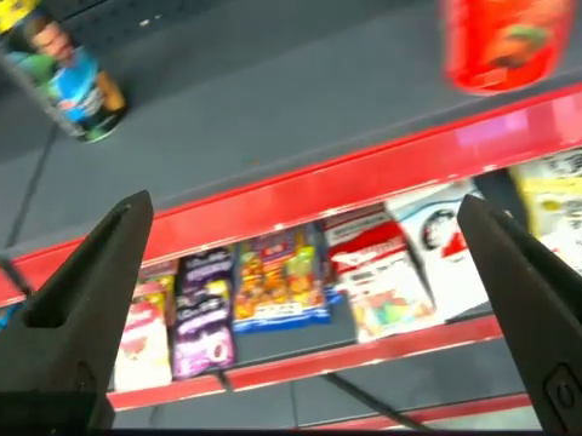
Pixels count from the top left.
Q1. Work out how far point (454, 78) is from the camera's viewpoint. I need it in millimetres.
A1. Approx. 272 millimetres

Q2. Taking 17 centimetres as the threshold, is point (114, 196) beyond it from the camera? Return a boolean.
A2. True

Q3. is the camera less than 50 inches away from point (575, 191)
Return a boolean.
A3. True

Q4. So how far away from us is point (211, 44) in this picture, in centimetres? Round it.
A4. Approx. 42 centimetres

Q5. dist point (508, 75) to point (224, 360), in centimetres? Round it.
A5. Approx. 56 centimetres

